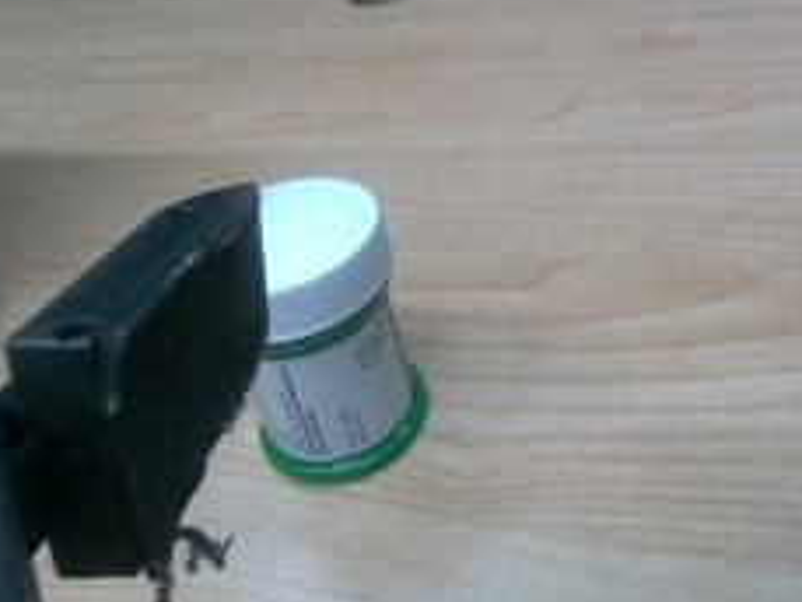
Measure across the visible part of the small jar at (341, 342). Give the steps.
Physical size ≈ 6.4 cm
Edges: (341, 183), (341, 481)
Size in the image = 481 − 183 = 298 px
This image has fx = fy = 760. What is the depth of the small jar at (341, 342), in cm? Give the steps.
Distance from the camera = focal length × physical size / size in the image = 760 × 6.4 / 298 = 16.3 cm
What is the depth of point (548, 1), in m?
0.414
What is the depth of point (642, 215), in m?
0.236
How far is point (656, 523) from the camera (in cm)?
14.7
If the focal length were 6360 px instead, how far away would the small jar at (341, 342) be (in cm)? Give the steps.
Distance from the camera = focal length × physical size / size in the image = 6360 × 6.4 / 298 = 136.6 cm
